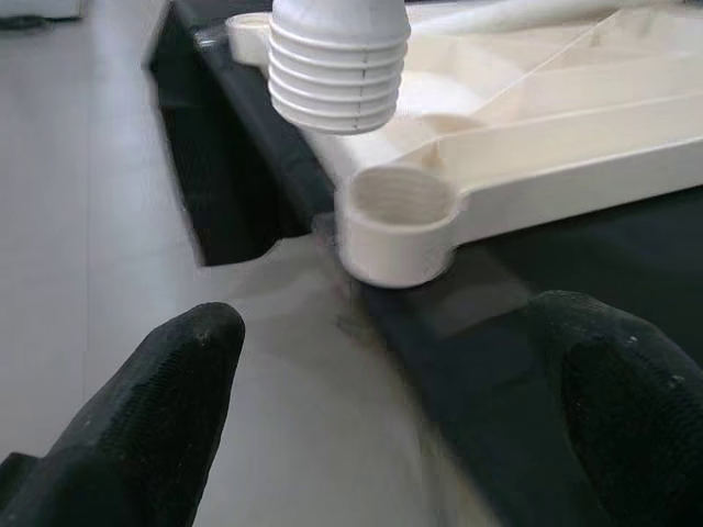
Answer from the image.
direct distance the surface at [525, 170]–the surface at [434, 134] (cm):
5.2
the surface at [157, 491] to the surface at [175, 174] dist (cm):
83.7
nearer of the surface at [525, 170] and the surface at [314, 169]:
surface at [525, 170]
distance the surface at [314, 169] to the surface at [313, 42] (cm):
14.8
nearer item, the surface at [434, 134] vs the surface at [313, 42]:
surface at [313, 42]
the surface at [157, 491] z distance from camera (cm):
6.4
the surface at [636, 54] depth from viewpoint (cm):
38.2
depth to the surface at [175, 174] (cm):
82.0
